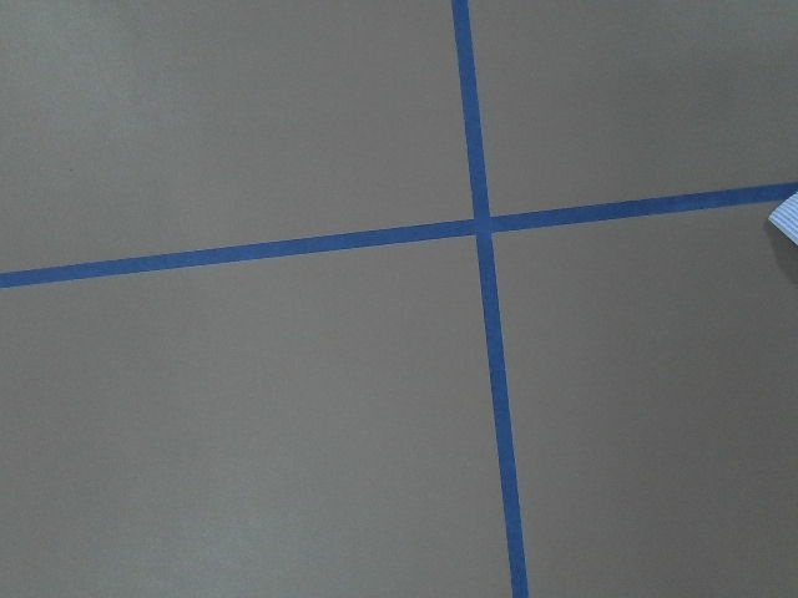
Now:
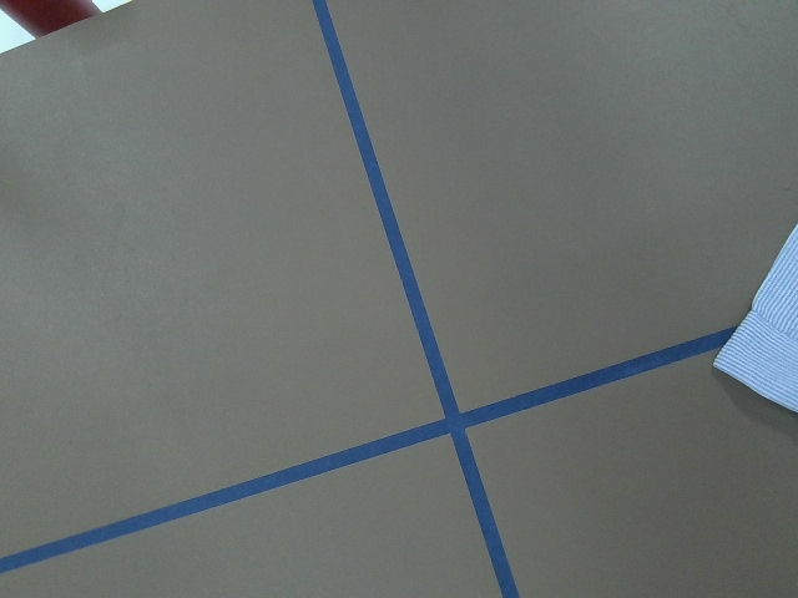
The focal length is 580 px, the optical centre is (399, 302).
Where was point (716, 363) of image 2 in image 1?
[772, 216]
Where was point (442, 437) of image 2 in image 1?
[465, 237]
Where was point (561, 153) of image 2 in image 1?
out of view
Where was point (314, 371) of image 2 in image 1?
[344, 142]
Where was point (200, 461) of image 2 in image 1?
[207, 214]
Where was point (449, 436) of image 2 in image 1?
[473, 238]
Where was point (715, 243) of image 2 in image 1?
out of view
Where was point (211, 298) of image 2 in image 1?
[242, 38]
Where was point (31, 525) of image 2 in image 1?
[22, 247]
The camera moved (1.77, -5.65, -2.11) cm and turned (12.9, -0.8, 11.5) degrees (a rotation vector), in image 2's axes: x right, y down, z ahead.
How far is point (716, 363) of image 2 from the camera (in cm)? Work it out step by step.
Match in image 1: (772, 216)
Lens distortion: small
Without the rotation = (772, 216) rotated by (-12.9, 0.8, -11.5) degrees = (764, 274)
Shift in y = 274 - 363 = -89 px
Pixels from centre = 274 - 302 = -28 px
Depth = (focal length × move down - pixels from centre × move ahead) / shift = (580 × (-5.65) - (-28) × (-2.11)) / (-89) = (-3277 - 59.08) / (-89) = -3336.08 / (-89) = 37.5 cm
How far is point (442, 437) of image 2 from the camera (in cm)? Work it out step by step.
Match in image 1: (465, 237)
Lens distortion: small
Without the rotation = (465, 237) rotated by (-12.9, 0.8, -11.5) degrees = (472, 355)
Shift in y = 355 - 437 = -82 px
Pixels from centre = 355 - 302 = 53 px
Depth = (focal length × move down - pixels from centre × move ahead) / shift = (580 × (-5.65) - 53 × (-2.11)) / (-82) = (-3277 - (-111.83)) / (-82) = -3165.17 / (-82) = 38.6 cm
